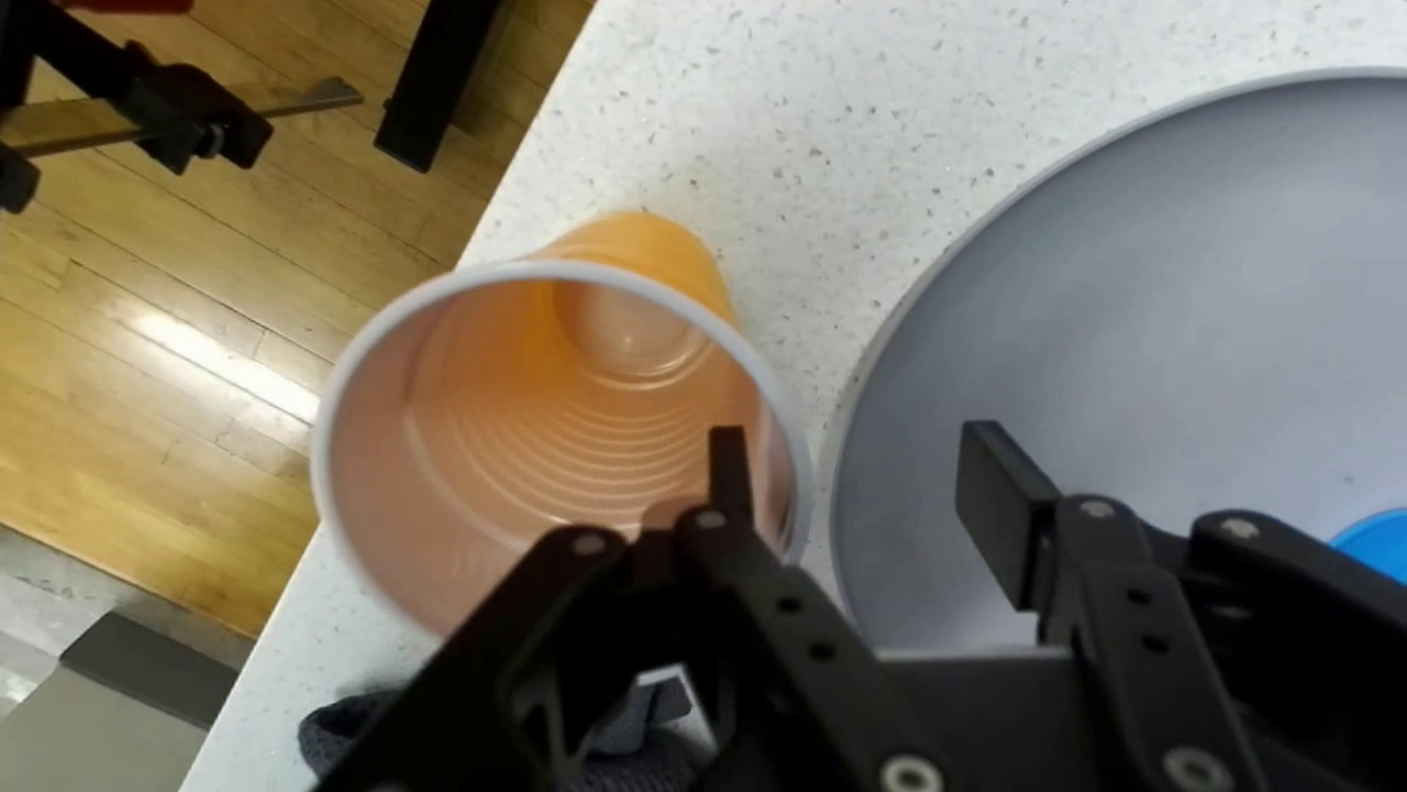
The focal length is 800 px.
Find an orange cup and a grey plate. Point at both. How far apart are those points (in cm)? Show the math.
Orange cup: pixel (534, 386), depth ~ 23.5 cm
Grey plate: pixel (1160, 317), depth ~ 25.2 cm
Offset in the image plane ~ 19.4 cm
Depth offset = 25.2 - 23.5 = 1.7 cm
Distance = sqrt(offset in the image plane**2 + depth offset**2) = sqrt(19.4**2 + 1.7**2) = 19.5 cm
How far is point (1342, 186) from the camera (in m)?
0.233
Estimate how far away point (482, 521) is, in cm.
19.0
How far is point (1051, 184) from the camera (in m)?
0.228
